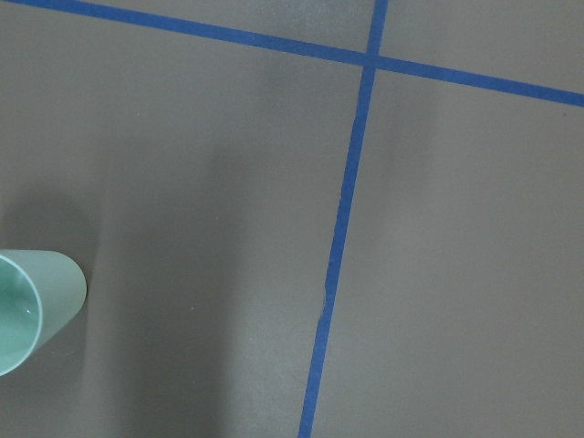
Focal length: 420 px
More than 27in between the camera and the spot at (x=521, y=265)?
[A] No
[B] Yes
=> A
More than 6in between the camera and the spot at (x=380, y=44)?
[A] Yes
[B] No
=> A
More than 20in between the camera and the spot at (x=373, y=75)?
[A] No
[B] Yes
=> A
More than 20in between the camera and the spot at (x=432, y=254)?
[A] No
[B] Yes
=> A
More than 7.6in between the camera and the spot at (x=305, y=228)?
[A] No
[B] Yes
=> B
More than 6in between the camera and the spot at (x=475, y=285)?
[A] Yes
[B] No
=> A
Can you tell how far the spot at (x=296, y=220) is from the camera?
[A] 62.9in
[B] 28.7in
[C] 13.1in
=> C
